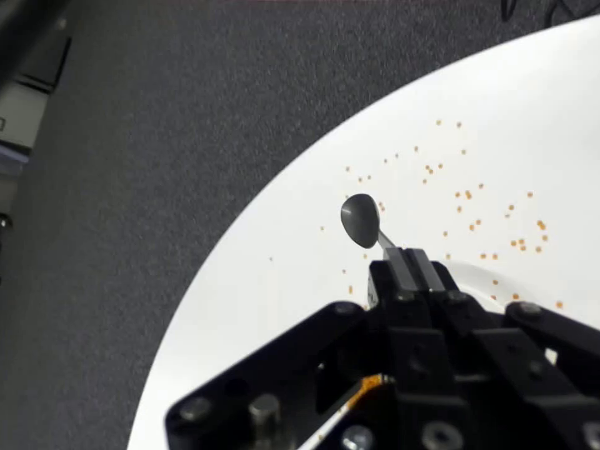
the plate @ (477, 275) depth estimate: 0.37 m
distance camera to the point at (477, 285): 0.37 m
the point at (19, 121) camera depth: 3.53 m
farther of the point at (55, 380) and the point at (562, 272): The point at (55, 380)
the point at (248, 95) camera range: 1.90 m
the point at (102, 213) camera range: 2.59 m
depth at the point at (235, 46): 2.04 m
